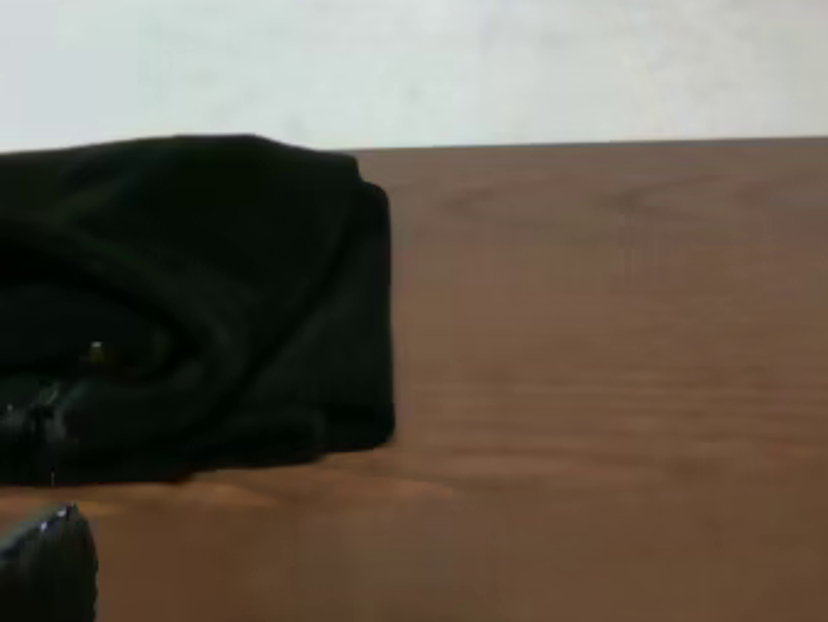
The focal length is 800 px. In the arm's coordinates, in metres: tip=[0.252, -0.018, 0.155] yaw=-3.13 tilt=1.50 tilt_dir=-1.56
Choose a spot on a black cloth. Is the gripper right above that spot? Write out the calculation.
Black cloth: pixel (89, 315)
Where the gripper would land: below the picture
Offset right in the picture ≈ -0.152 m
Offset up in the picture ≈ 0.210 m
Picture right, in the arm's axes = (cos(yaw), sin(yaw)) = (cos(-3.13), sin(-3.13)) = (-1.000, -0.012)
Picture up, in the arm's axes = (-sin(yaw), cos(yaw)) = (0.012, -1.000)
Move = offset right × picture right + offset up × picture up = -0.152 × (-1.000, -0.012) + 0.210 × (0.012, -1.000) = (0.155, -0.208) m
Target = tip + move = (0.252, -0.018) + (0.155, -0.208) = (0.407, -0.226) m
Length of the move = √(0.155² + (-0.208)²) = 0.259 m
Lined up (within 0.02 m)? 0.259 ≥ 0.02, so no
